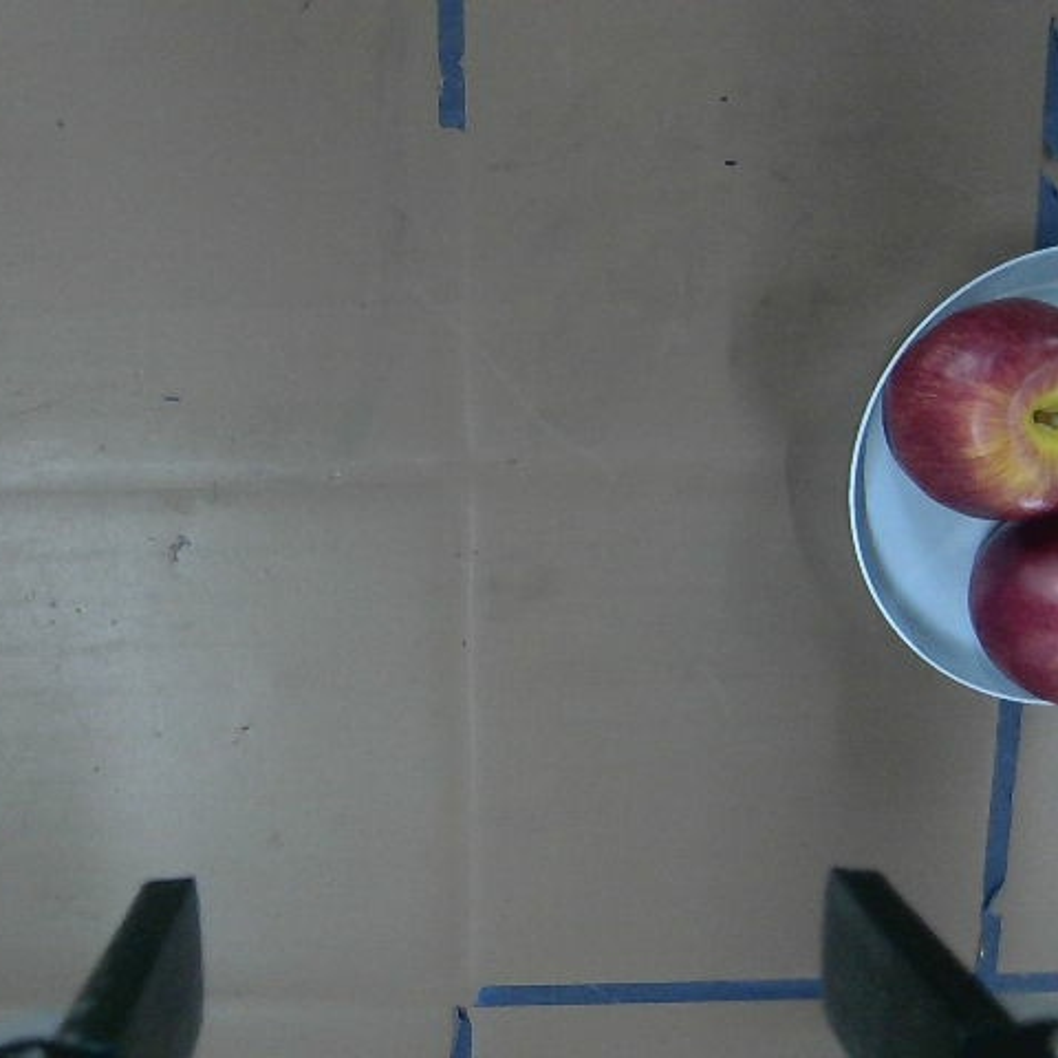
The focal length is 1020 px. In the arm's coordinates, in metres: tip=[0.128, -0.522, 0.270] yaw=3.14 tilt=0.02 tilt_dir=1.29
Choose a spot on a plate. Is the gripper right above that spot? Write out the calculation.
Plate: at (918, 545)
Where the gripper would land: (464, 600)
Error right in the image ≈ 0.183 m
Error up in the image ≈ 0.021 m
Image right, in the arm's axes = (cos(yaw), sin(yaw)) = (cos(3.14), sin(3.14)) = (-1.000, 0.002)
Image up, in the arm's axes = (-sin(yaw), cos(yaw)) = (-0.002, -1.000)
Move = error right × image right + error up × image up = 0.183 × (-1.000, 0.002) + 0.021 × (-0.002, -1.000) = (-0.183, -0.021) m
Target = tip + move = (0.128, -0.522) + (-0.183, -0.021) = (-0.055, -0.543) m
Length of the move = √((-0.183)² + (-0.021)²) = 0.184 m
Lined up (within 0.02 m)? 0.184 ≥ 0.02, so no
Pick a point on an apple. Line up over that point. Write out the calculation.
Apple: at (1006, 406)
Where the gripper would land: (464, 600)
Error right in the image ≈ 0.182 m
Error up in the image ≈ 0.076 m
Image right, in the arm's axes = (cos(yaw), sin(yaw)) = (cos(3.14), sin(3.14)) = (-1.000, 0.002)
Image up, in the arm's axes = (-sin(yaw), cos(yaw)) = (-0.002, -1.000)
Move = error right × image right + error up × image up = 0.182 × (-1.000, 0.002) + 0.076 × (-0.002, -1.000) = (-0.182, -0.076) m
Target = tip + move = (0.128, -0.522) + (-0.182, -0.076) = (-0.054, -0.598) m
Length of the move = √((-0.182)² + (-0.076)²) = 0.197 m
Lined up before moving (within 0.02 m)? 0.197 ≥ 0.02, so no
